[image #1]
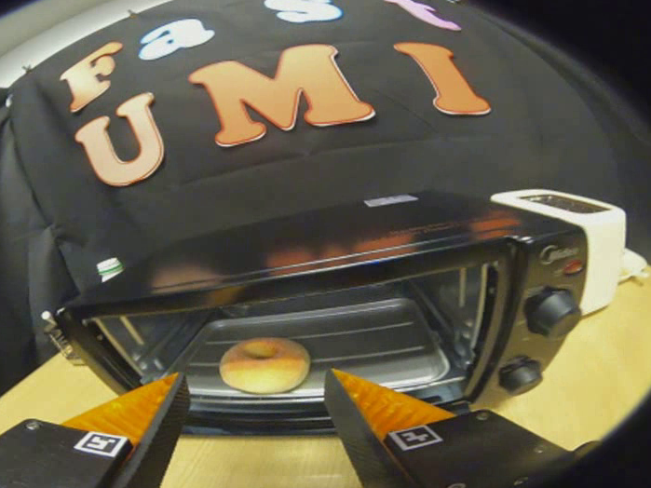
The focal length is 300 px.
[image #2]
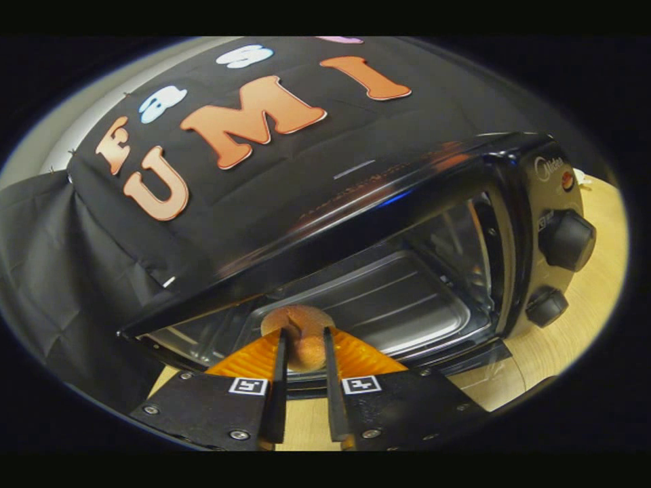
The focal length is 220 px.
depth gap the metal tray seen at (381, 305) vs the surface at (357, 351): 0.09 m.
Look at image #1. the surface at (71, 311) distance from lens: 0.17 m.
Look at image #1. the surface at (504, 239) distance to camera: 0.14 m.
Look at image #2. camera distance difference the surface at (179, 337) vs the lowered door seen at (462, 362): 0.07 m.
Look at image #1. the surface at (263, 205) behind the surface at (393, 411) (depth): 0.68 m.
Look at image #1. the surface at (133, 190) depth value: 0.77 m.
